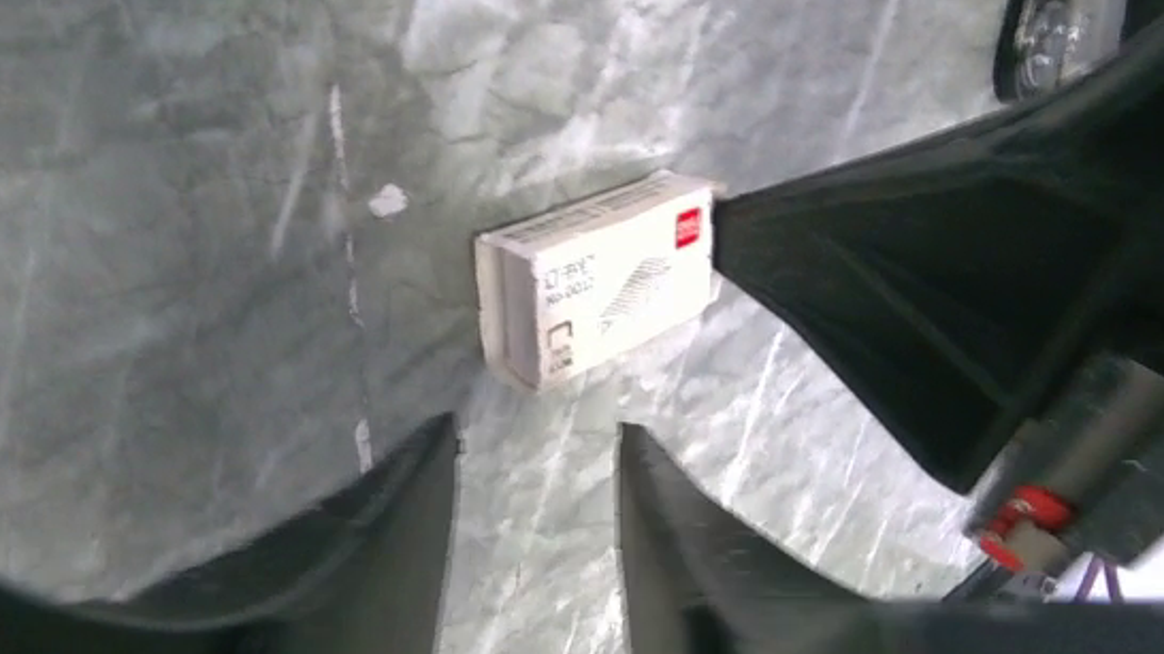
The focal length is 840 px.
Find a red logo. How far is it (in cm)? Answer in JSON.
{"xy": [687, 224], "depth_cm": 18.1}
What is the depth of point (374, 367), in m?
0.159
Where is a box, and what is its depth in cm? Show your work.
Position in the image: (593, 278)
Opposite edges: (575, 203), (627, 350)
Apparent size = sqrt((627 - 575)**2 + (350 - 203)**2) = 156 px
Physical size ~ 3.3 cm
Distance = focal length * physical size / apparent size = 840 * 3.3 / 156 = 17.8 cm
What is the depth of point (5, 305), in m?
0.115
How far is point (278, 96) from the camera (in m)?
0.132
